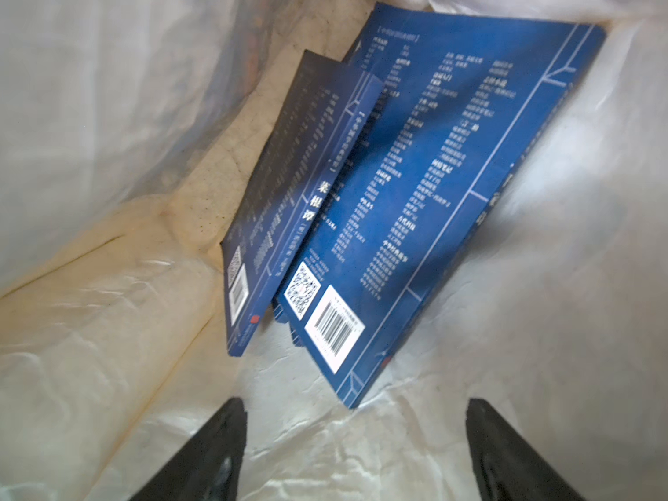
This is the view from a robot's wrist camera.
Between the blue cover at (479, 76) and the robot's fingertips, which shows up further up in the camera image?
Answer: the blue cover at (479, 76)
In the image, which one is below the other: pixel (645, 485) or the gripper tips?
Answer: pixel (645, 485)
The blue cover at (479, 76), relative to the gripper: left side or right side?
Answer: right
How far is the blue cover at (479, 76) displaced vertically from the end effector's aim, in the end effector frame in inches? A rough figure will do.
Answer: up by 4 in
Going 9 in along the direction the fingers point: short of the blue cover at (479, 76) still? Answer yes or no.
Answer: no
